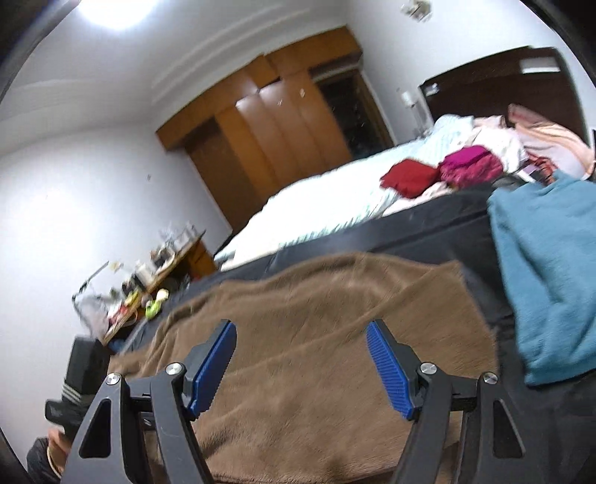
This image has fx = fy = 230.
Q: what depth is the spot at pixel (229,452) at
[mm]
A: approximately 159 millimetres
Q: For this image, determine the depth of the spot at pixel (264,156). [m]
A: approximately 3.116 metres
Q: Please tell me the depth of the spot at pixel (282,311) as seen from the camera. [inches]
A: approximately 12.3 inches
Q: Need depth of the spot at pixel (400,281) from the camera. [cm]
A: approximately 24.6 centimetres
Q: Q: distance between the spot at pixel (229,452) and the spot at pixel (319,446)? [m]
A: approximately 0.095 metres
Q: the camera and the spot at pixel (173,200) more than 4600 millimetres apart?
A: no
